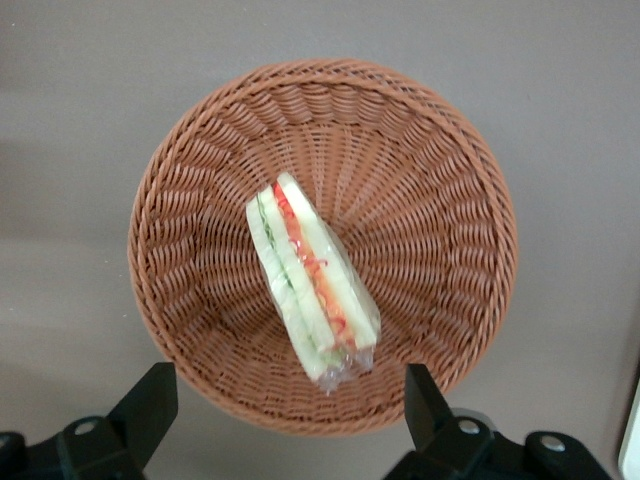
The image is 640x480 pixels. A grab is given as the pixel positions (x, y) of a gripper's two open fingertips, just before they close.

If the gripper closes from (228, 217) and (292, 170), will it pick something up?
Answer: No

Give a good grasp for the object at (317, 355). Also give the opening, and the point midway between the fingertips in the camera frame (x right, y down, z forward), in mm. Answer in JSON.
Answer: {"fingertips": [[285, 336], [364, 282]], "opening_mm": 63, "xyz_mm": [1, 42, 250]}

